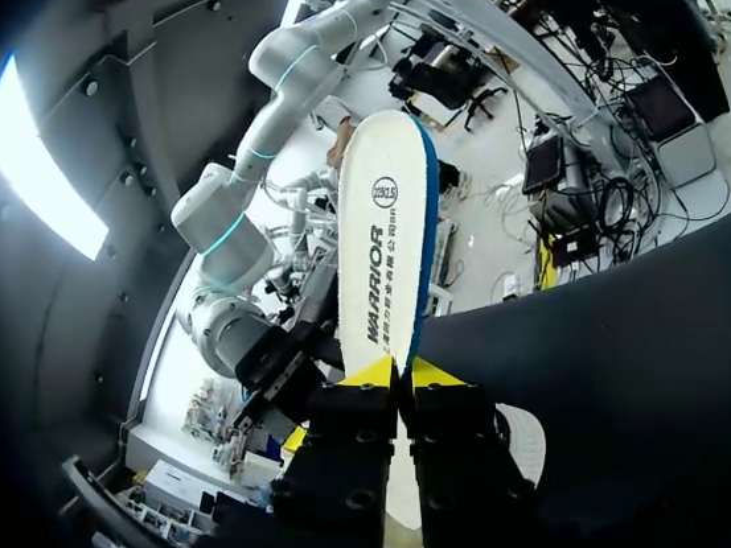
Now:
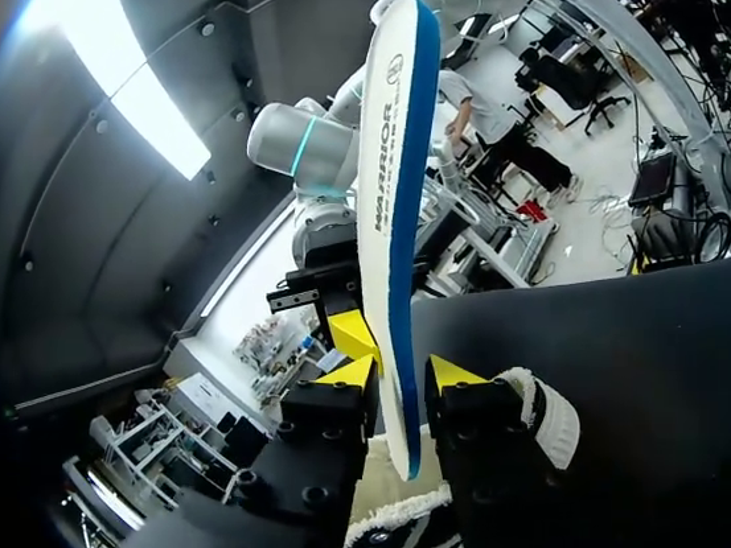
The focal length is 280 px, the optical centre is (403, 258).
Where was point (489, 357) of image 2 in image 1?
hidden
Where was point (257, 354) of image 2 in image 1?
[205, 425]
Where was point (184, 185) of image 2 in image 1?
[89, 266]
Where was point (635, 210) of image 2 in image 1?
[530, 196]
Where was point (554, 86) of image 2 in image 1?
[429, 91]
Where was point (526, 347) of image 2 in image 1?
[473, 369]
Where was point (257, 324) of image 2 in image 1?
[194, 394]
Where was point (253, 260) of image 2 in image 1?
[171, 330]
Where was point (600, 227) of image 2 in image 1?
[498, 216]
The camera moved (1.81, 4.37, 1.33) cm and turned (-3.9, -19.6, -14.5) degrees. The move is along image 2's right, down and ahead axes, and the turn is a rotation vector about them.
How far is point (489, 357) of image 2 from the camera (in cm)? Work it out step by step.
Same point in image 1: hidden, so can't triangulate
Estimated depth: about 27.2 cm
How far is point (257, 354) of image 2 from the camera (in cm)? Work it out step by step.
Same point in image 1: (205, 425)
Lens distortion: too large to triangulate
Estimated depth: about 386.4 cm
